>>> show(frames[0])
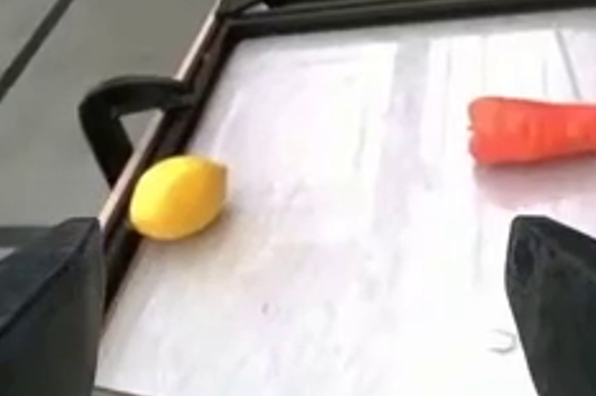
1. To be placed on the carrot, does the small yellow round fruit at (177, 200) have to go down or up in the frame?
Up.
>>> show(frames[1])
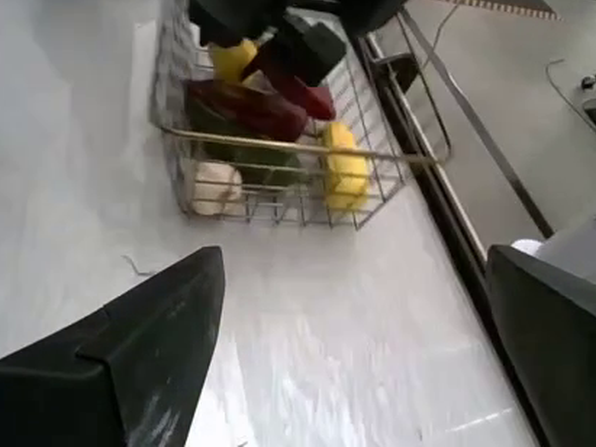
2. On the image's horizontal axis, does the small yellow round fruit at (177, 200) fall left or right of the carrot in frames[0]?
Left.
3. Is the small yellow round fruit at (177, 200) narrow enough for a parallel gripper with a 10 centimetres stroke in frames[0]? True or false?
True.
